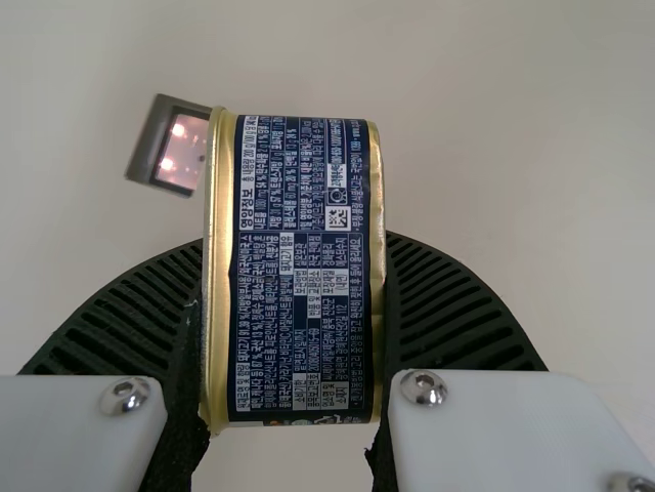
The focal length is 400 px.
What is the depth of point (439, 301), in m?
0.098
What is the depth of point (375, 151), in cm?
11.0
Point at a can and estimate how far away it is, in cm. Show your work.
Position in the image: (294, 269)
Edges: (289, 424), (299, 117)
Apparent span = sqrt((299 - 289)^2 + (424 - 117)^2) = 307 px
True span: about 8.1 cm
Distance from the camera = focal length * true span / apparent span = 400 * 8.1 / 307 = 10.6 cm
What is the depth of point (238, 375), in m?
0.100
